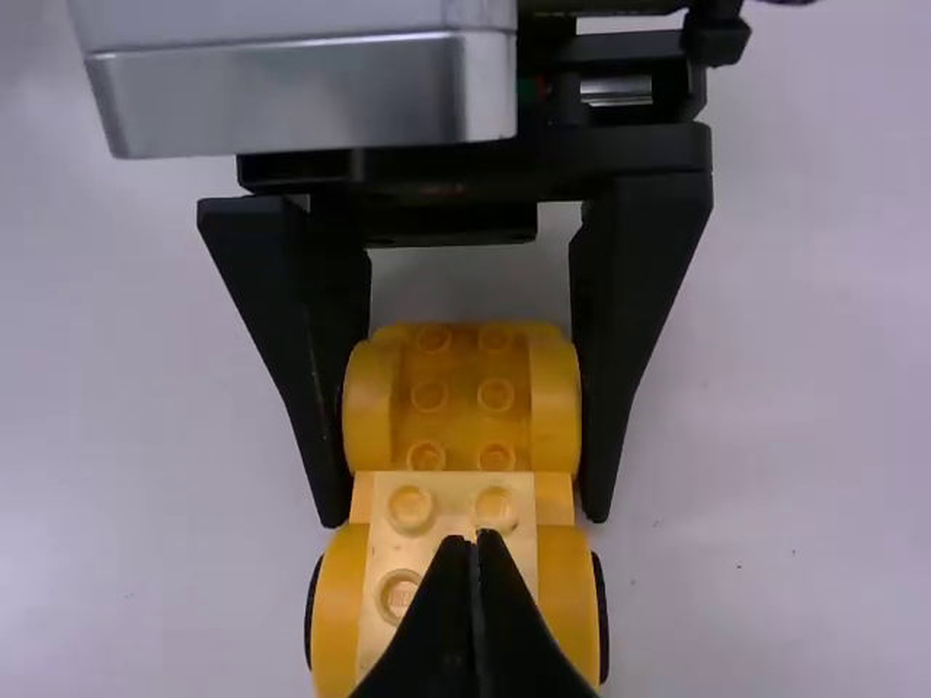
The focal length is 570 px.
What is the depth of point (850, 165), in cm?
20.0
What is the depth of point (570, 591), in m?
0.105
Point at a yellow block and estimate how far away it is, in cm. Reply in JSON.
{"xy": [454, 399], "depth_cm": 12.4}
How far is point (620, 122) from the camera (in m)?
0.112
